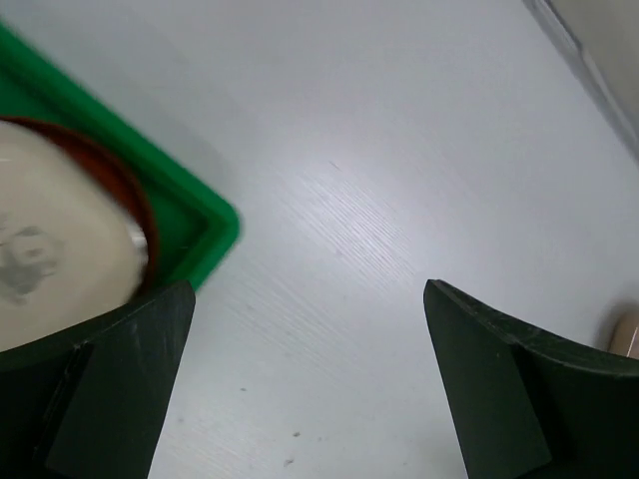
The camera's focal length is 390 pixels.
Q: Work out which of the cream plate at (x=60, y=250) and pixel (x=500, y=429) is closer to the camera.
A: Pixel (x=500, y=429) is the nearer one.
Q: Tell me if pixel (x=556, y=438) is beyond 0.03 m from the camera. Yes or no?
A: Yes
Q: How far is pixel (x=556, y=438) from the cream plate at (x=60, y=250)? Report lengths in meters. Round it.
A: They're about 0.30 m apart.
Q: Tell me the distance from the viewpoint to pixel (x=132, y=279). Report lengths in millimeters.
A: Its depth is about 272 mm.
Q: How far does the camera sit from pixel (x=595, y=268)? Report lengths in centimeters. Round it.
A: Looks like 48 cm.
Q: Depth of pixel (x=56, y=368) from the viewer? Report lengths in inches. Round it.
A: 3 in from the camera.
